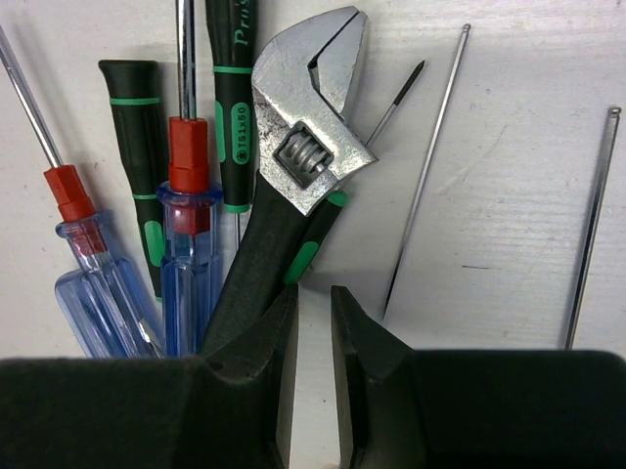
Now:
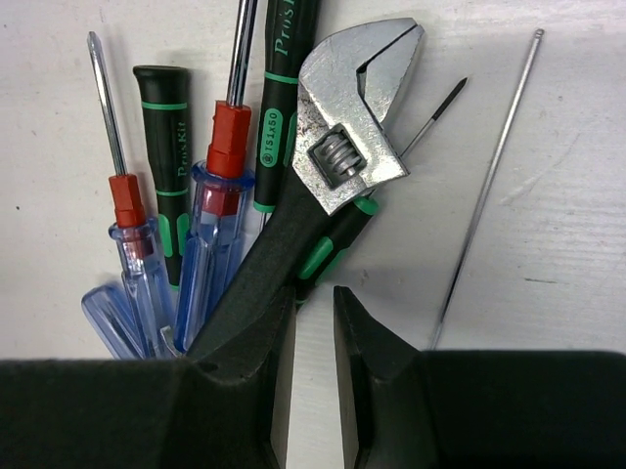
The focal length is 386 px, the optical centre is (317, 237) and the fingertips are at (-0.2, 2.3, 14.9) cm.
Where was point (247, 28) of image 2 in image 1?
[189, 25]
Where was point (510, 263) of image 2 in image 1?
[447, 251]
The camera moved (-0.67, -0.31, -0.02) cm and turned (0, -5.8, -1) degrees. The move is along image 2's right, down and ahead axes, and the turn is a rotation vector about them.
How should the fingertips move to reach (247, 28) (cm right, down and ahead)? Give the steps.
In image 1: (189, 25)
Lens distortion: too large to triangulate
Estimated depth ≈ 13.2 cm
Right of the camera = (x - centre x) * depth / focal length = (247 - 317) * 13.2 / 386 = -2.4 cm
Down from the camera = (y - centre y) * depth / focal length = (28 - 237) * 13.2 / 386 = -7.1 cm
Offset = (right, down, depth) - fingertips = (-2.4, -7.1, 13.2) - (-0.2, 2.3, 14.9) = (-2.2, -9.4, -1.7) cm
Between the fingers? no
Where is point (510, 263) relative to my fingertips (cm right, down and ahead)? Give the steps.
In image 1: (447, 251)
Lens distortion: small
Without the rotation = (447, 251) rotated by (0, 5.8, 1) degrees = (492, 254)
Shift in x = 492 - 510 = -18 px
Pixels from centre = 492 - 317 = 175 px
Depth = (focal length * move right - pixels from centre * move ahead) / shift = (386 * (-0.67) - 175 * (-0.02)) / (-18) = (-258.62 - (-3.5)) / (-18) = -255.12 / (-18) = 14.2 cm
Right of the camera = (x - centre x) * depth / focal length = (510 - 317) * 14.2 / 386 = 7.1 cm
Down from the camera = (y - centre y) * depth / focal length = (263 - 237) * 14.2 / 386 = 1.0 cm
Offset = (right, down, depth) - fingertips = (7.1, 1.0, 14.2) - (-0.2, 2.3, 14.9) = (7.3, -1.3, -0.7) cm
Between the fingers? no
